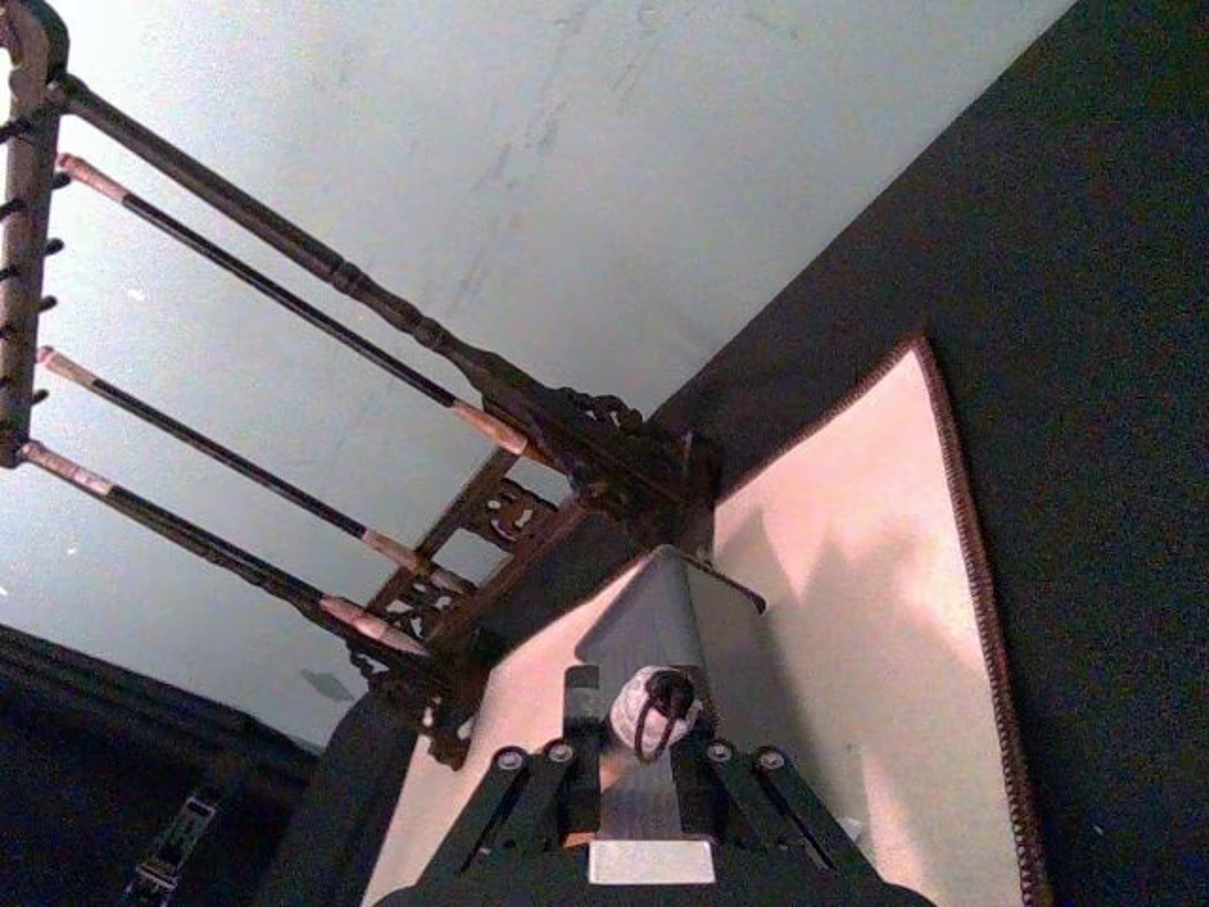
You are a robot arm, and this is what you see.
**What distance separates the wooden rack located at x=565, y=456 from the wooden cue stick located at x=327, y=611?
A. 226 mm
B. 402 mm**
A.

